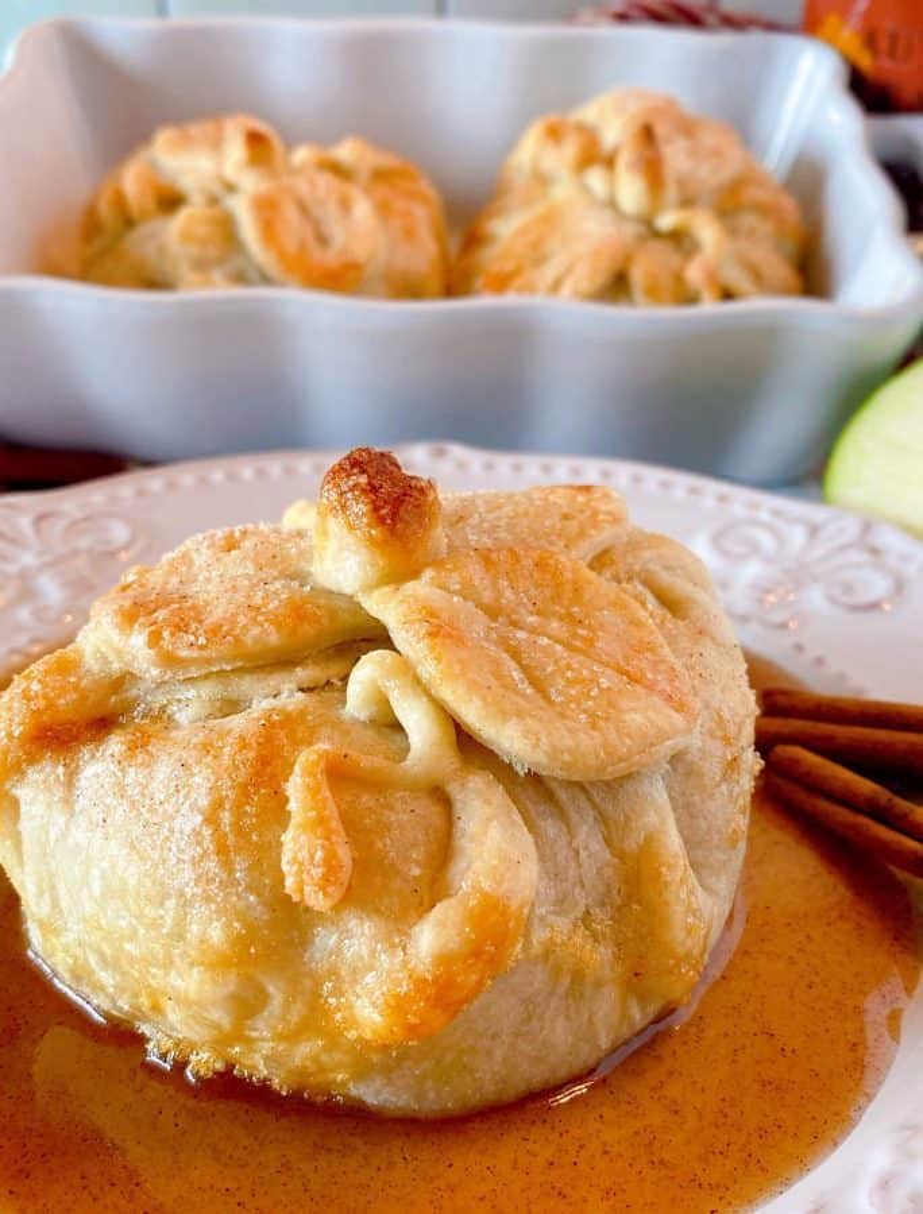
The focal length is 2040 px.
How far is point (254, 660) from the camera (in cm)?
35.1
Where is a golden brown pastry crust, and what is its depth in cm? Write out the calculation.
Pixel: (265, 215)
Endpoints: (89, 207), (443, 225)
Span in the image = sqrt((443 - 89)^2 + (225 - 207)^2) = 354 px
Physical span: about 9.2 cm
Distance from the camera = focal length * physical span / span in the image = 2040 * 9.2 / 354 = 53.0 cm
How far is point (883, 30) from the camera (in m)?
0.62
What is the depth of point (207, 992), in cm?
33.6
